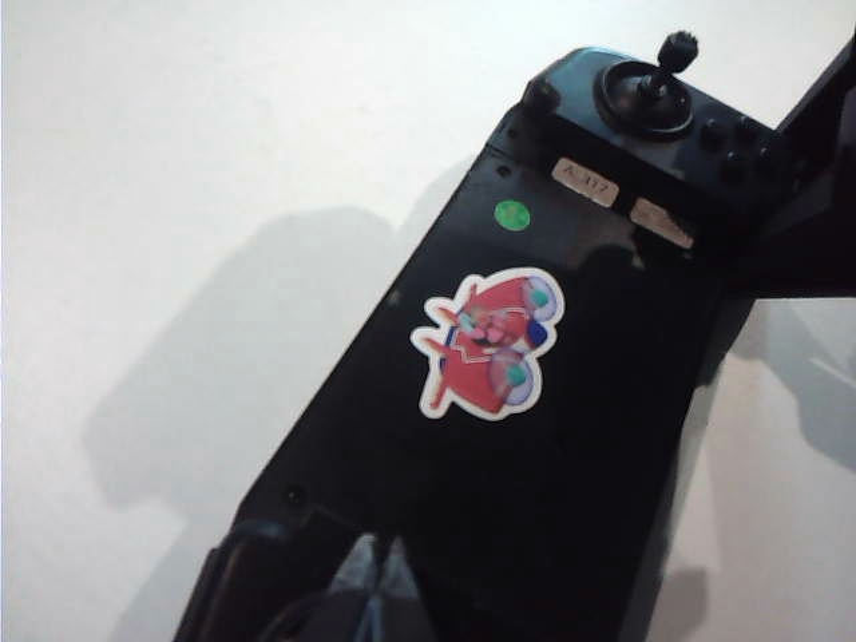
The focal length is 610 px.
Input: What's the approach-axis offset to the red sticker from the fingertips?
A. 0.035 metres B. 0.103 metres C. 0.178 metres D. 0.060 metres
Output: D
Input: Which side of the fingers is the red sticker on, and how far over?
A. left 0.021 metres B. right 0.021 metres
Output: B
